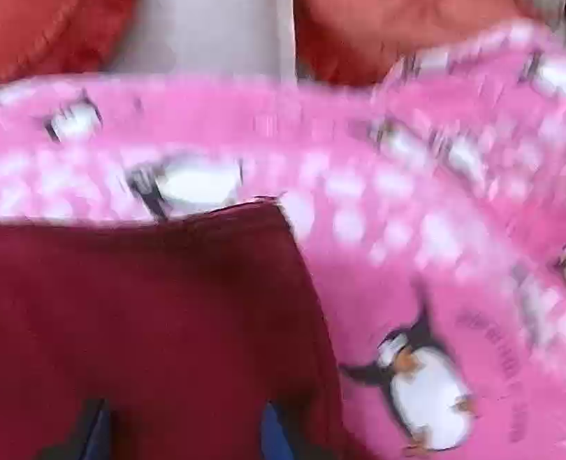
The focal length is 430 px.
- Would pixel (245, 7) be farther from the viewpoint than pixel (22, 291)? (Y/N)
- Y
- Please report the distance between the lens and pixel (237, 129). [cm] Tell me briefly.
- Depth: 21.4 centimeters.
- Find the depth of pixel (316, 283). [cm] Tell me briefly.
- 14.6 centimeters from the camera.
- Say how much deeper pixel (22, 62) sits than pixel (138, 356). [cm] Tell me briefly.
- I'd say 33.7 centimeters.
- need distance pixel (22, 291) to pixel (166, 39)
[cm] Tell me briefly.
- Around 47.3 centimeters.
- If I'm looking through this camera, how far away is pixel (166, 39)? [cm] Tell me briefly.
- Somewhere near 50.7 centimeters.
